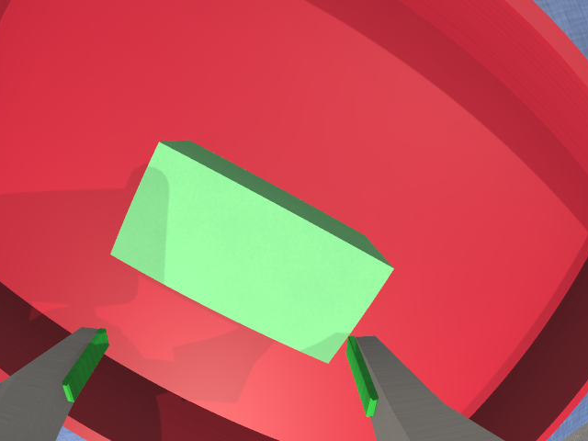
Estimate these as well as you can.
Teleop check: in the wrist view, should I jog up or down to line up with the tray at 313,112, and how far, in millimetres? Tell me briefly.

Go 61 mm up.

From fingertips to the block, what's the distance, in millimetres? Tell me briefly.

I estimate 27 mm.

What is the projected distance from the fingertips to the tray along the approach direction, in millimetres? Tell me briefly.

Approximately 41 mm.

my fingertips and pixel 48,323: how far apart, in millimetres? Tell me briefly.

Around 94 mm to pixel 48,323.

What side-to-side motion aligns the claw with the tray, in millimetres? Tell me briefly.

Should be 28 mm right.

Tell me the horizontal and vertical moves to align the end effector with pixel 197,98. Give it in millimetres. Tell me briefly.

12 mm left and 66 mm up should do it.

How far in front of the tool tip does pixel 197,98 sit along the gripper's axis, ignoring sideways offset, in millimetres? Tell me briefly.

42 mm.

